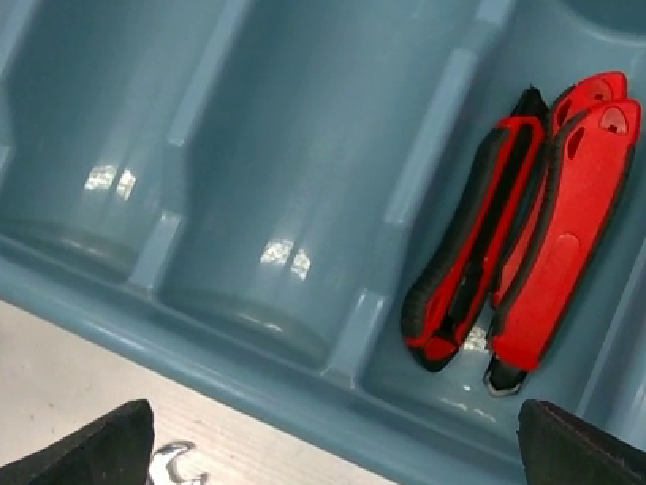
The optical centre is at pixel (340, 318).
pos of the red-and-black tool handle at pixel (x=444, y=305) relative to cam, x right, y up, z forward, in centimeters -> 5.3, 0.7, 31.9
